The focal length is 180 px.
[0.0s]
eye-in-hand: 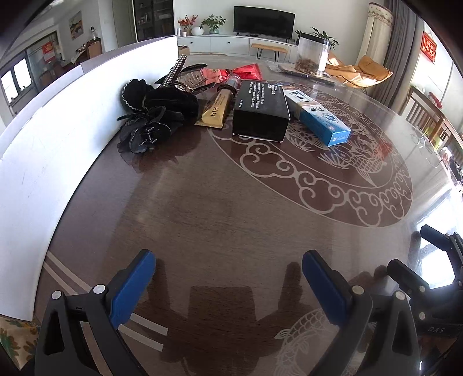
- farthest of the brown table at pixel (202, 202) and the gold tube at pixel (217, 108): The gold tube.
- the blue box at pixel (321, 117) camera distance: 18 centimetres.
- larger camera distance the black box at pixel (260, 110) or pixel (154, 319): The black box at pixel (260, 110).
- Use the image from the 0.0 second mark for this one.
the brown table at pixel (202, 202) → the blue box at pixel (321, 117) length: 18 centimetres.
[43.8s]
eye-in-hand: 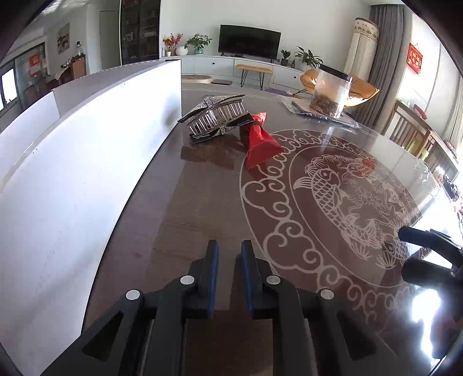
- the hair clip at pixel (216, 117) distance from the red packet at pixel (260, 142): 7 centimetres.
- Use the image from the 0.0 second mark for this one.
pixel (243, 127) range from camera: 17 centimetres.
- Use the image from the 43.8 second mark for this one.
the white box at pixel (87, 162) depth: 9 centimetres.
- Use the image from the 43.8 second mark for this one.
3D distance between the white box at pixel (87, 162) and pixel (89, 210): 3 centimetres.
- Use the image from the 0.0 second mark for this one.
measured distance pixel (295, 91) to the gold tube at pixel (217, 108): 13 centimetres.
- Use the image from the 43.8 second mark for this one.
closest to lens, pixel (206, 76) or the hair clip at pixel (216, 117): The hair clip at pixel (216, 117).
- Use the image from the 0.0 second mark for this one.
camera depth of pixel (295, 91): 22 centimetres.
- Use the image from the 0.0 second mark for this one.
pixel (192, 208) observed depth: 14 centimetres.
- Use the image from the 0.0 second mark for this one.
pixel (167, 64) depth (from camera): 25 centimetres.
